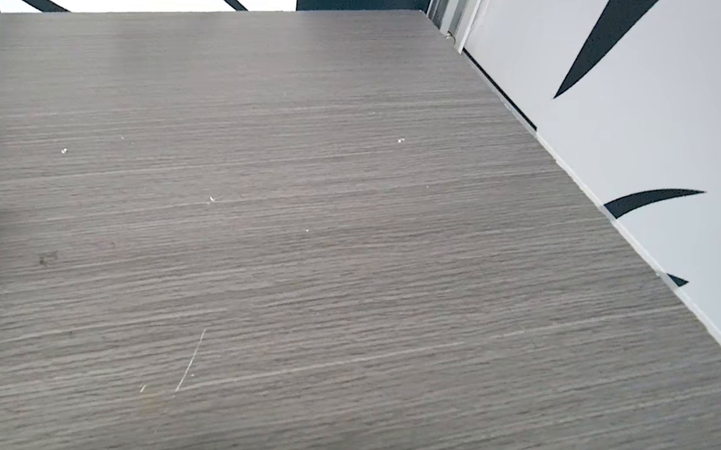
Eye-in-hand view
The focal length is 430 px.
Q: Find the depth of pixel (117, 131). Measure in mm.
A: Pixel (117, 131) sits about 250 mm away.
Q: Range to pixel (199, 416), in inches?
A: Maybe 5.7 in.
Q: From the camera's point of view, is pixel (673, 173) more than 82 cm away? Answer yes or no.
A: No
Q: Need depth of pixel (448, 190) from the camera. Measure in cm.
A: 28.3 cm, roughly.
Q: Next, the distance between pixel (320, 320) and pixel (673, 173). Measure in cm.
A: About 26.8 cm, straight-line.
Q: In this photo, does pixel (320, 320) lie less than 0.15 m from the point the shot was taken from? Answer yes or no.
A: No
